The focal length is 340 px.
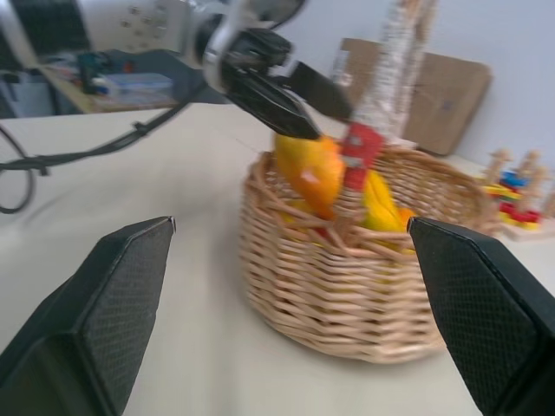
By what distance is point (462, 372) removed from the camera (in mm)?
73

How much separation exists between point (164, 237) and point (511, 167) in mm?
759

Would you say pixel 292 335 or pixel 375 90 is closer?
pixel 375 90

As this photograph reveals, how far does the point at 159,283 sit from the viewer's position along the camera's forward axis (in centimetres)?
9.0

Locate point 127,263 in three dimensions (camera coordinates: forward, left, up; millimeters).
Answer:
(70, 30, -12)

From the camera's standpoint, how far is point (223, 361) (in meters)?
0.227

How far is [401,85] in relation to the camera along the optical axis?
0.566ft

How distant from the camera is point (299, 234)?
202mm

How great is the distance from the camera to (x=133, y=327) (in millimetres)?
71

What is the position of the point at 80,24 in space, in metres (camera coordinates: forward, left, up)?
(0.238, 0.135, 0.128)

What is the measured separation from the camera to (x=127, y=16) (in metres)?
0.247

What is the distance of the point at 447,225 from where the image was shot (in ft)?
0.287

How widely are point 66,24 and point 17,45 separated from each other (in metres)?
0.034

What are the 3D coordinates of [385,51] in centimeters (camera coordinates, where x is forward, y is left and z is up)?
(16.9, -5.6, 7.7)

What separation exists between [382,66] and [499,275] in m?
0.135

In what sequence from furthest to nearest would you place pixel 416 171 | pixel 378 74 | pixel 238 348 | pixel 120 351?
pixel 416 171 > pixel 238 348 > pixel 378 74 > pixel 120 351

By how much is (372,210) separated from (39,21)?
26.8 cm

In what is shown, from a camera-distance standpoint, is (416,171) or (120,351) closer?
(120,351)

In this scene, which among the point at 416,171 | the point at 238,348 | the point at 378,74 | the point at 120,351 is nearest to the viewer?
the point at 120,351

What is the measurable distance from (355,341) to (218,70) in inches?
7.98

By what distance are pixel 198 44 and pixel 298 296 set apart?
0.201 metres

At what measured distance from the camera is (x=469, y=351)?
71mm

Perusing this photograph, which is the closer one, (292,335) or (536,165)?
(292,335)
